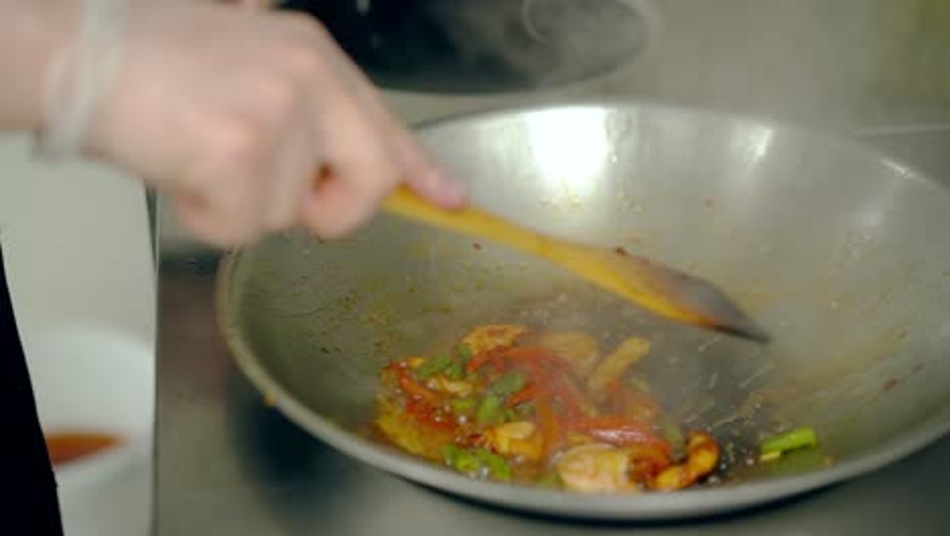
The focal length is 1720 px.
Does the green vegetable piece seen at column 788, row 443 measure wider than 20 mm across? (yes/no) No.
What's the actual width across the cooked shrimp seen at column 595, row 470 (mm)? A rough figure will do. Roughly 23 mm.
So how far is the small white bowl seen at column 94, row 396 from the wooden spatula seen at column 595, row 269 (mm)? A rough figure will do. Roughly 558 mm.
